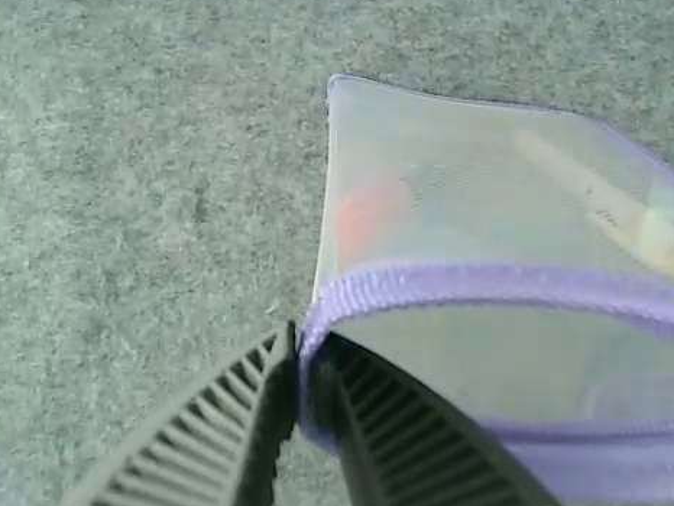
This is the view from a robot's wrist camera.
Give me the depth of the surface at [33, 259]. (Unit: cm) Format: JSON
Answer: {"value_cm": 29.3}
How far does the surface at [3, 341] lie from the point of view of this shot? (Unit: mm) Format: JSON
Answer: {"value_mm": 284}
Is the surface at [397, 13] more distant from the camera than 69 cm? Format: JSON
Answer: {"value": false}
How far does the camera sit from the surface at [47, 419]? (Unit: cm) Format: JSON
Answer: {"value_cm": 27.5}
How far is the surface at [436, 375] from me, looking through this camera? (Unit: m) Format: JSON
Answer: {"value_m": 0.255}
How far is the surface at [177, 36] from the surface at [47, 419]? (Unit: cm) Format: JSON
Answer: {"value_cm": 18.7}
